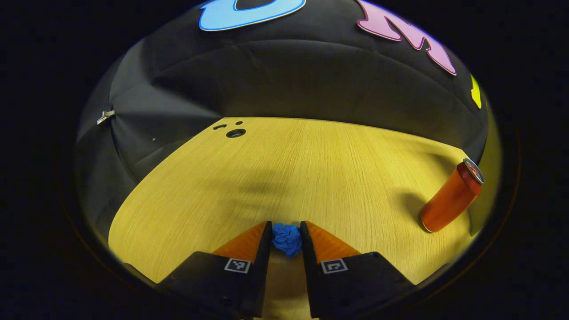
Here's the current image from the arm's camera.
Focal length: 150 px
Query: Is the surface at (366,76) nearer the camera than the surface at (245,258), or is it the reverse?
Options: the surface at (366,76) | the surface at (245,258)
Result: the surface at (245,258)
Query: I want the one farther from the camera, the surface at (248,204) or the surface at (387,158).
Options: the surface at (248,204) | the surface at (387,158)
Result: the surface at (387,158)
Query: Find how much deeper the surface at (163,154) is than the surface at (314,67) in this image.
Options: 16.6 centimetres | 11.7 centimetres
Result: 16.6 centimetres
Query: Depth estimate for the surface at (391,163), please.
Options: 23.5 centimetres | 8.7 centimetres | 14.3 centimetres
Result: 23.5 centimetres
